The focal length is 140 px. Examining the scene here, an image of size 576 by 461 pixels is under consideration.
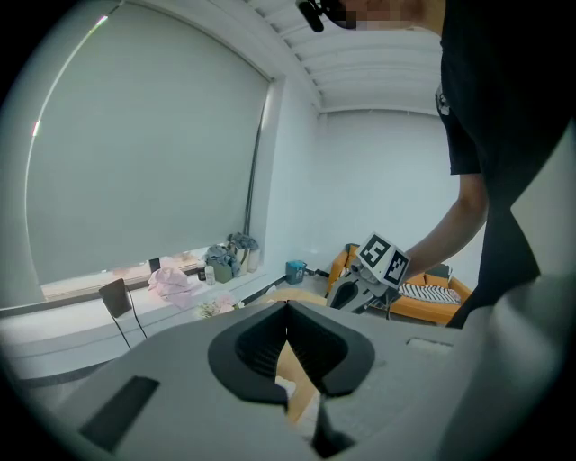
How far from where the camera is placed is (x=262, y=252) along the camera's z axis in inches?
56.78

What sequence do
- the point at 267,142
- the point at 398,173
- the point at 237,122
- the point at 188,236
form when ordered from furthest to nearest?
the point at 398,173, the point at 267,142, the point at 237,122, the point at 188,236

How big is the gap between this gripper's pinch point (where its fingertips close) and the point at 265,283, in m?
1.56

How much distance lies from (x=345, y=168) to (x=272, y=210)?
137.7 centimetres

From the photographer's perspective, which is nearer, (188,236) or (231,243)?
(188,236)

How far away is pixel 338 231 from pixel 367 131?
167.6 centimetres

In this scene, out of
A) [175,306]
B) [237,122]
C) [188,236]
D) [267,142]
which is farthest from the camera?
[267,142]

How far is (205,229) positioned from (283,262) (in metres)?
1.08

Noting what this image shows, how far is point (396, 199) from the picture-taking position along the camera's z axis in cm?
158.2

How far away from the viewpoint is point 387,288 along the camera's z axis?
7.51 inches

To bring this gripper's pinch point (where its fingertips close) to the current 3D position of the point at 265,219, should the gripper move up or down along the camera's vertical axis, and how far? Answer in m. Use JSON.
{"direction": "up", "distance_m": 0.168}

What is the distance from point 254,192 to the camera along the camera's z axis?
143.5cm

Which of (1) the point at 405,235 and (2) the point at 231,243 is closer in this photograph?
(2) the point at 231,243

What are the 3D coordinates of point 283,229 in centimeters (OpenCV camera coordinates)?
(-3.8, -1.5, 165.8)

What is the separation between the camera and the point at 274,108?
4.023 feet

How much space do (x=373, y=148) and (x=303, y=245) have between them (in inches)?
74.51

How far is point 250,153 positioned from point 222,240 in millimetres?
972

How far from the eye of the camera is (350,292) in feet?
0.89

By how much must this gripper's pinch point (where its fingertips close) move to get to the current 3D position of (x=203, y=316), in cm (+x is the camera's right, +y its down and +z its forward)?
(-26.5, 21.3, 23.2)

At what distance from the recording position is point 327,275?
2.14m

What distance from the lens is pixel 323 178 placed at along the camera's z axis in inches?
81.97

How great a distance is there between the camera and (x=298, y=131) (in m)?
1.54

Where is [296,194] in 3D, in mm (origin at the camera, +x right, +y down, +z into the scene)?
(125, -469, 1764)

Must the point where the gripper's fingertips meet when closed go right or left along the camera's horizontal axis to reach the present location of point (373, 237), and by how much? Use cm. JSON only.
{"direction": "right", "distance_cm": 15.8}

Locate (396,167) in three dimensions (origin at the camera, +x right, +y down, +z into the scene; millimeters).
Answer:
(1561, -894, 1541)

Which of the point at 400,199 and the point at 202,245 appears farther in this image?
the point at 400,199

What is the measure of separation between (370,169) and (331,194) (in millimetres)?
691
